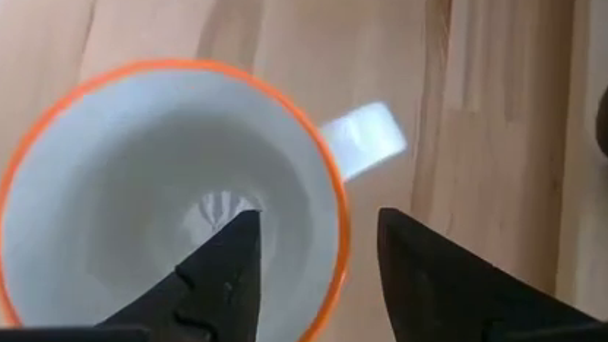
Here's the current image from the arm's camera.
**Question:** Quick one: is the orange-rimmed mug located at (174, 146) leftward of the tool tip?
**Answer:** yes

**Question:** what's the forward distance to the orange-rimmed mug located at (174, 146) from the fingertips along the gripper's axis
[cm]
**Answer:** 3.3 centimeters

